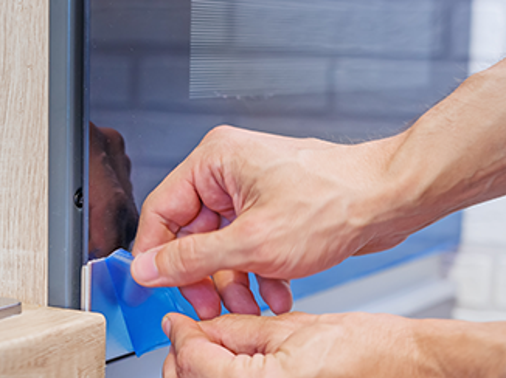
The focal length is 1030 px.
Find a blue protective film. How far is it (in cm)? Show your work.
Location: (132, 304)
Endpoints: (93, 261), (168, 343)
Span in pixels = √((168 − 93)² + (343 − 261)²) = 111 px
Real span ≈ 5.5 cm
Depth = focal length × real span ÷ span in pixels = 1030 × 5.5 ÷ 111 = 51.0 cm
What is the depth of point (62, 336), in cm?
42.9
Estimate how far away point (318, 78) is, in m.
0.667
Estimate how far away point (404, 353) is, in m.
0.456
